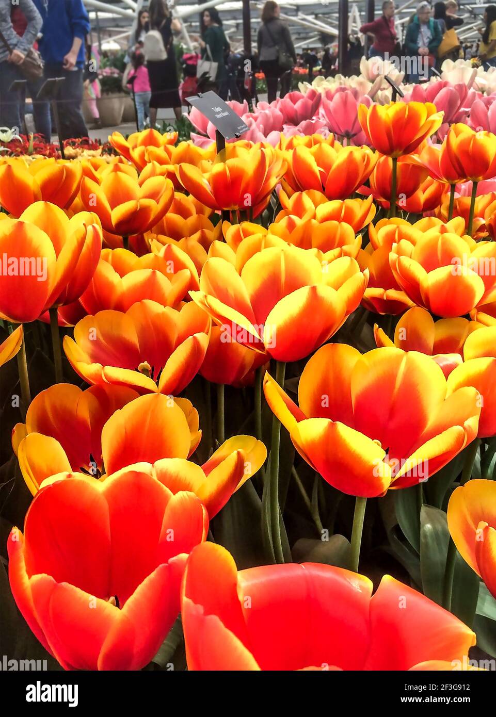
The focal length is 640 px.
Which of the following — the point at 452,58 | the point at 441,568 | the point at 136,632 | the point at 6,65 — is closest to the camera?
the point at 136,632

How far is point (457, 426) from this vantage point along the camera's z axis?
0.32 meters

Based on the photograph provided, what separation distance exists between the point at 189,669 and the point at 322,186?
0.75 m

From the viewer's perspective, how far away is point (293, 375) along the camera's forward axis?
0.65m

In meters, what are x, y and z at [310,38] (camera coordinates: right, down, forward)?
(1.46, -7.48, 15.01)

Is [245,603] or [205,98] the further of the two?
[205,98]

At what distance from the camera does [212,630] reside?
9.0 inches

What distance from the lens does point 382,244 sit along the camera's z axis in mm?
624

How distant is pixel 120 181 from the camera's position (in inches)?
28.3

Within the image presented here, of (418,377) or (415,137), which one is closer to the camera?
(418,377)

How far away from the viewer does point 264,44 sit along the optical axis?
4332mm

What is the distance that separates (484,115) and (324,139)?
494 mm

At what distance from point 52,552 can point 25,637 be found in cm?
14

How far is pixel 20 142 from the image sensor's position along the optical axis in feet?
11.7

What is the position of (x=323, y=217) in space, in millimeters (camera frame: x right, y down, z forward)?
(81, -151, 689)

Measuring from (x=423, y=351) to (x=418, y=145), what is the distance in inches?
21.7

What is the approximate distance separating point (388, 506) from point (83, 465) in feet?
0.83

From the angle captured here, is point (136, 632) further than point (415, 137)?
No

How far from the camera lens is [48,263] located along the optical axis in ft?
1.46

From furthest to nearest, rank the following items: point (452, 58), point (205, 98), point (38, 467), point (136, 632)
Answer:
point (452, 58) → point (205, 98) → point (38, 467) → point (136, 632)

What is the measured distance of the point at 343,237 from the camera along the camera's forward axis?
62cm

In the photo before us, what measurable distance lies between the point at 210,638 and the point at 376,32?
463cm

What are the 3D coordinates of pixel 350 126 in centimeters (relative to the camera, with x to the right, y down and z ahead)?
(25, -56, 155)
